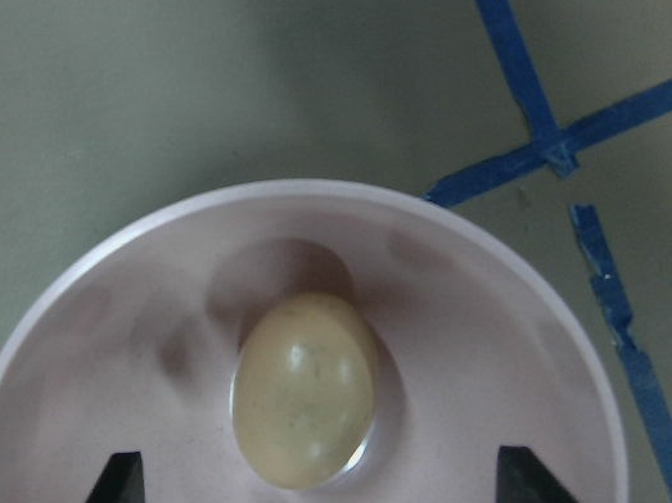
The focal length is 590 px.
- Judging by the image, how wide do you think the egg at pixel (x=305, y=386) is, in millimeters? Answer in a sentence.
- To grasp the egg at pixel (x=305, y=386), the gripper must open about 41 millimeters.
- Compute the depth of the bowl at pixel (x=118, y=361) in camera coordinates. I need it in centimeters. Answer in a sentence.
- Along the camera's viewing axis, the bowl at pixel (x=118, y=361) is 18.0 centimeters out.
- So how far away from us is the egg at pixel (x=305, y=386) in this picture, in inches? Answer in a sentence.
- In camera coordinates, the egg at pixel (x=305, y=386) has a depth of 6.5 inches.
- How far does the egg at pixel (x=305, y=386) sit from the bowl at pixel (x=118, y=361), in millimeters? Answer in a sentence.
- The straight-line distance between the bowl at pixel (x=118, y=361) and the egg at pixel (x=305, y=386) is 58 millimeters.
